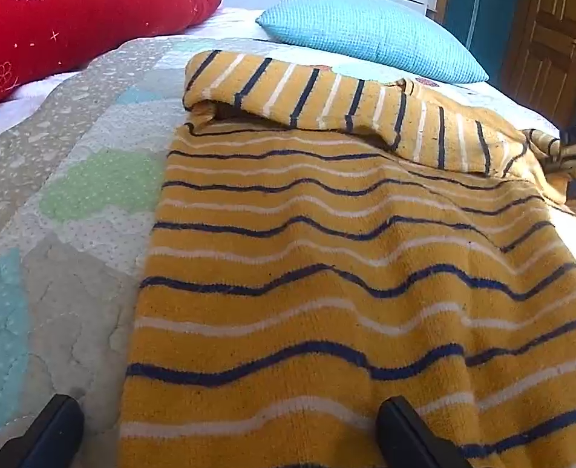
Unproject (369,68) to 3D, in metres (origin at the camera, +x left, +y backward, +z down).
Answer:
(-0.137, -0.548, -0.268)

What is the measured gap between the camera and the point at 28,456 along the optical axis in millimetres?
57

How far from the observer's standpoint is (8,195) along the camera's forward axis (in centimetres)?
18.2

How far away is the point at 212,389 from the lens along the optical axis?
0.099m

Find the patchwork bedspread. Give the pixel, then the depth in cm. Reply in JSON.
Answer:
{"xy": [4, 263], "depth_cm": 13.5}

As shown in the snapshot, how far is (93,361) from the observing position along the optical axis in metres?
0.107

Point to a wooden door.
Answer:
[549, 21]

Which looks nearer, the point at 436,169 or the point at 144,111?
the point at 436,169

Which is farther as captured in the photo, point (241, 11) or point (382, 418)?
point (241, 11)

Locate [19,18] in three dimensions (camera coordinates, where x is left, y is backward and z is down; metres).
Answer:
(0.303, -0.307, -0.284)

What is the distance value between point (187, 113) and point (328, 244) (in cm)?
21.1

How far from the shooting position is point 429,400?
0.342ft

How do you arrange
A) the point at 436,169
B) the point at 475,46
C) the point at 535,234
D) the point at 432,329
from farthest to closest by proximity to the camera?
the point at 475,46 > the point at 436,169 > the point at 535,234 > the point at 432,329

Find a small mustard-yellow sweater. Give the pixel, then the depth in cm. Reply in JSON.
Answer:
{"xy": [355, 281], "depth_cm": 14.6}

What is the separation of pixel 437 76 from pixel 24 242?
2.287ft

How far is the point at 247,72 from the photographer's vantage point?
0.279m

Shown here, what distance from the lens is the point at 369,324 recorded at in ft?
0.428

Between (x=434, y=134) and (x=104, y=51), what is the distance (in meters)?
0.522

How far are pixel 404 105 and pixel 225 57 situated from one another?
5.97 inches

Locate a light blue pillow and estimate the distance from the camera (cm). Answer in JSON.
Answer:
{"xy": [367, 33], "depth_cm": 58.0}

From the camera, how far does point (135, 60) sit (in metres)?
0.453
